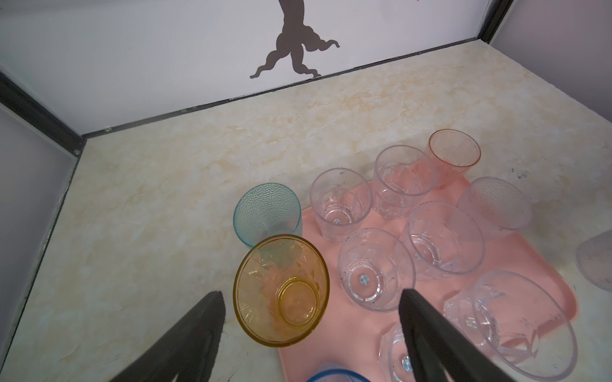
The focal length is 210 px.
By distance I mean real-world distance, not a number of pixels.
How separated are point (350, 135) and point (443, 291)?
1.012 ft

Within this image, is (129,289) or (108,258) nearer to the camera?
(129,289)

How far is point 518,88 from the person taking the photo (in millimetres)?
515

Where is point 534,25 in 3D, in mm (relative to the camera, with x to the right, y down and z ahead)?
(607, -393, 573)

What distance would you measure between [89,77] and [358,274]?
2.176ft

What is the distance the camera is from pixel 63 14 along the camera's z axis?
386 mm

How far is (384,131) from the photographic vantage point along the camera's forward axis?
46.8 cm

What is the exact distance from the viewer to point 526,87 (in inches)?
20.28

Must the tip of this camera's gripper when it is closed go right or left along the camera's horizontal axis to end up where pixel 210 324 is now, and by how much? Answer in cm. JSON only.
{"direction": "left", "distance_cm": 3.9}

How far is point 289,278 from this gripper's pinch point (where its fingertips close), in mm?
229

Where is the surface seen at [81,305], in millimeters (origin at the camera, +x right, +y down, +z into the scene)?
(-338, 171, 316)

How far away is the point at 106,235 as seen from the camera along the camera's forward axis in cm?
37.4

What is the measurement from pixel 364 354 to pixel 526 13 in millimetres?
881

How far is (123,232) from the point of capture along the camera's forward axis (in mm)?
375

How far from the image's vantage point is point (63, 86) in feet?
1.50

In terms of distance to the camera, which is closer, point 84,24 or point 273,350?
point 273,350

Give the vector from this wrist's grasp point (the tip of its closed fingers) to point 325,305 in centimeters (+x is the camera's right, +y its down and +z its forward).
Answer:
(1.4, 4.4, 8.1)

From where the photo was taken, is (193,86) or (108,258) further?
(193,86)

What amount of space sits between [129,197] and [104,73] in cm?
27.4

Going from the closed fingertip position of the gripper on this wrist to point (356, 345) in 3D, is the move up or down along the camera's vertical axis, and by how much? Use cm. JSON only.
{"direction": "down", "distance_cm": 14.4}

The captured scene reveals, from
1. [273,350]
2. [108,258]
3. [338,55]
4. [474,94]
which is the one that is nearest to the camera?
[273,350]

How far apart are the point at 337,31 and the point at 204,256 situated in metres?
0.58

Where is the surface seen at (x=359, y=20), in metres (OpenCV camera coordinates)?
(0.129, -0.393, 0.559)

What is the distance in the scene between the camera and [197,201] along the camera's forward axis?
1.313ft

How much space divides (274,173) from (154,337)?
288mm

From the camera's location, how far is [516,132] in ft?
1.45

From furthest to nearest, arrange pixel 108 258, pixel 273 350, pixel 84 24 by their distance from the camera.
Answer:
pixel 84 24 → pixel 108 258 → pixel 273 350
